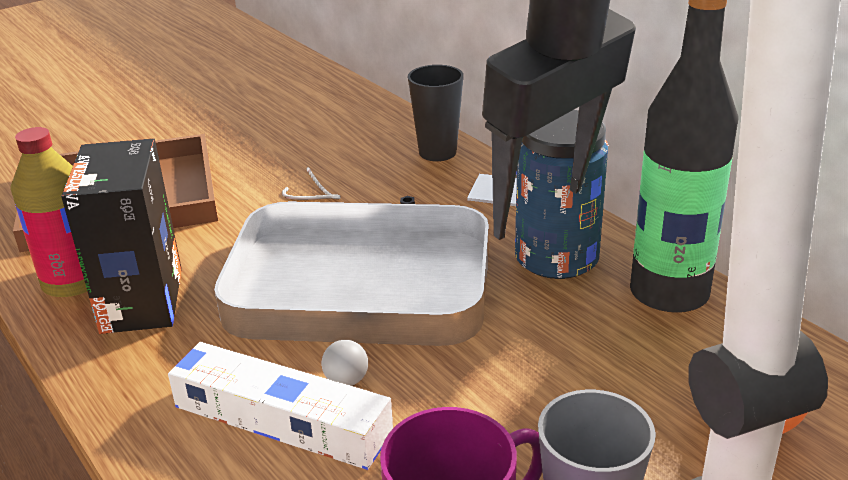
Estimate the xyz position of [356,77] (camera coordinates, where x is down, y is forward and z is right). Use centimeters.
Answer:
(-23.5, 138.6, -9.8)

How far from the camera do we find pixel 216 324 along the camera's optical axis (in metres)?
0.905

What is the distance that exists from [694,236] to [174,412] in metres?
0.476

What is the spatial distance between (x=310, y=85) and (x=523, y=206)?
1.796ft

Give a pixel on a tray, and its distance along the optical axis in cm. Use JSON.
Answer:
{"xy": [357, 274], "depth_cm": 96.1}

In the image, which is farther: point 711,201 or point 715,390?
point 711,201

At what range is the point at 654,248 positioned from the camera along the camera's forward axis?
0.871m

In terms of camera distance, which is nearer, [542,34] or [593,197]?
[542,34]

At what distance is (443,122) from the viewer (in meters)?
1.130

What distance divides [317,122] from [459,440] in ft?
2.238

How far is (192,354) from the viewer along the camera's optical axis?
2.650 feet

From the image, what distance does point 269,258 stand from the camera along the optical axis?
0.991 metres

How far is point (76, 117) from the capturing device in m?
1.303

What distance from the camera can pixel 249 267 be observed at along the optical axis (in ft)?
3.209

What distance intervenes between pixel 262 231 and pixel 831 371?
1.882ft

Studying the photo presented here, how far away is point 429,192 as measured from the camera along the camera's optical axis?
1100mm

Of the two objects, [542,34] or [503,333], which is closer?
[542,34]

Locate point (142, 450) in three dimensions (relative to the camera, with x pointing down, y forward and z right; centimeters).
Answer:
(16.9, 76.9, -22.6)
